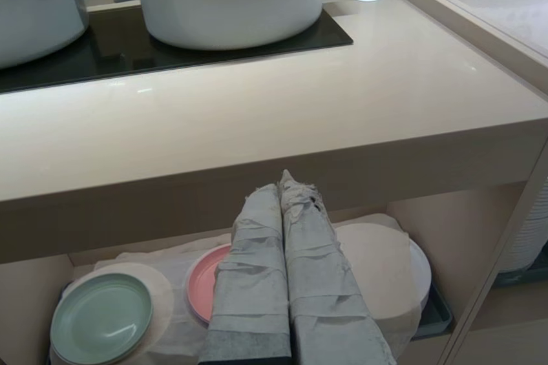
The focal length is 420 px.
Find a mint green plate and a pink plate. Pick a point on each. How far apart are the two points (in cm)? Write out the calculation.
Mint green plate: pixel (102, 318), depth ≈ 78.5 cm
Pink plate: pixel (202, 271), depth ≈ 84.0 cm
Gap in the image plane ≈ 20.2 cm
Depth gap = 84.0 - 78.5 = 5.5 cm
Distance = sqrt(gap in the image plane^2 + depth gap^2) = sqrt(20.2^2 + 5.5^2) = 20.9 cm
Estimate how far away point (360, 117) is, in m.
0.483
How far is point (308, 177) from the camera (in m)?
0.459
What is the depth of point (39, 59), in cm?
70.1
